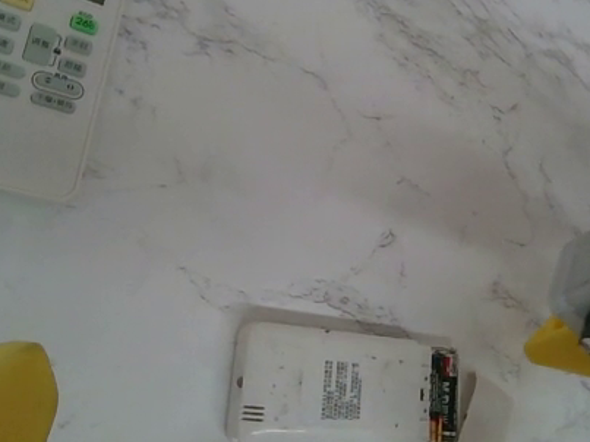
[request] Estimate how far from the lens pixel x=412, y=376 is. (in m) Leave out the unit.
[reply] 0.283
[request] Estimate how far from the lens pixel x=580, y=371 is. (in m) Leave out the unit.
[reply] 0.306
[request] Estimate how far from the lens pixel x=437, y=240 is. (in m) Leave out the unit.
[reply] 0.332
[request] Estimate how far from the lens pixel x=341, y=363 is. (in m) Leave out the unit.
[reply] 0.267
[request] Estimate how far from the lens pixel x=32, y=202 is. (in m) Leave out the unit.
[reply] 0.236
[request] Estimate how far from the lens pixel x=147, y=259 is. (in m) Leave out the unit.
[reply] 0.253
